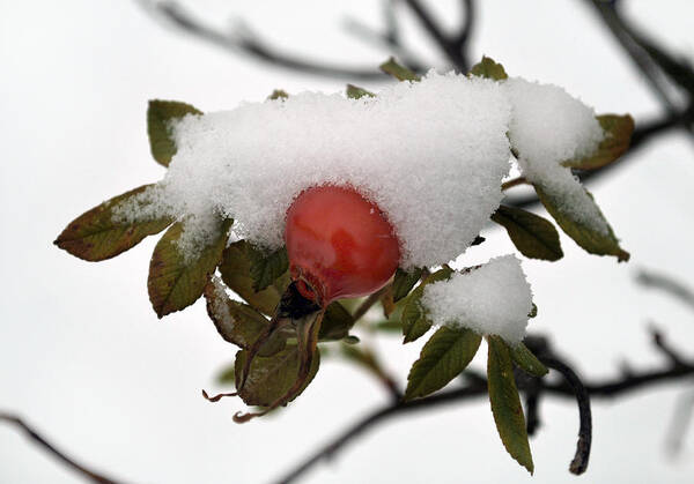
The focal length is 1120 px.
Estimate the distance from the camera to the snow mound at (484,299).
About 9 inches.

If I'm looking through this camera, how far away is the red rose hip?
About 8 inches.

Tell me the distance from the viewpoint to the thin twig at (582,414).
About 9 inches.

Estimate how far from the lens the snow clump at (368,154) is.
About 8 inches.

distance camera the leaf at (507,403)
About 9 inches.

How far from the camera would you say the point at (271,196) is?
About 9 inches.

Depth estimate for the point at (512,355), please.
About 9 inches.

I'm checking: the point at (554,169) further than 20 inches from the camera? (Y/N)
N.

